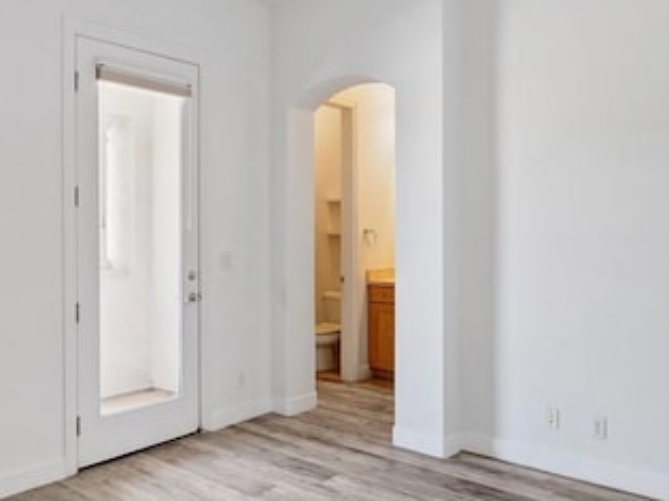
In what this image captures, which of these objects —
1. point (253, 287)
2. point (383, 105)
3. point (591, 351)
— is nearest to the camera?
point (591, 351)

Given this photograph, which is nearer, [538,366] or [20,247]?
[20,247]

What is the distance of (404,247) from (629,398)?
1.46 meters

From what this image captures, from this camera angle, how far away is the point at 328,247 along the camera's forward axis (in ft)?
22.8

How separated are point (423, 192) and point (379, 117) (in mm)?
2286

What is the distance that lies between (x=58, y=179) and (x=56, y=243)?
35 cm

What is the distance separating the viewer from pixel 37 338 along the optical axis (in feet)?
11.3

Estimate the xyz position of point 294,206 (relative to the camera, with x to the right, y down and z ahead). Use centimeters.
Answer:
(-31, -33, 498)

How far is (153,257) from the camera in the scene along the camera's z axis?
14.1 feet

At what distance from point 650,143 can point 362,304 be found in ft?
10.2

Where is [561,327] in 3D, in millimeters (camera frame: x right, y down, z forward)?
(1240, 422, 4015)

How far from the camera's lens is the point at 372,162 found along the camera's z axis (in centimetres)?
644

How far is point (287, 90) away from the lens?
490 cm

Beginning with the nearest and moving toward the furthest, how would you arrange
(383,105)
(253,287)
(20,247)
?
(20,247) → (253,287) → (383,105)

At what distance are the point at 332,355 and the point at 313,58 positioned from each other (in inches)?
118

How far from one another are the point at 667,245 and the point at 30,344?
330cm

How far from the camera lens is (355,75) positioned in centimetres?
457

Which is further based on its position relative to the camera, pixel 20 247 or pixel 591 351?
pixel 591 351

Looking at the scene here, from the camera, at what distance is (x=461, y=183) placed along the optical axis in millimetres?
4323

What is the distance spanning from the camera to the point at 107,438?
12.6ft

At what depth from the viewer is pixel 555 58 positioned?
3.96 m

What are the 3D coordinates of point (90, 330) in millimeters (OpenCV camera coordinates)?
(-1397, 454, 3724)

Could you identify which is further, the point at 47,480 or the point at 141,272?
the point at 141,272
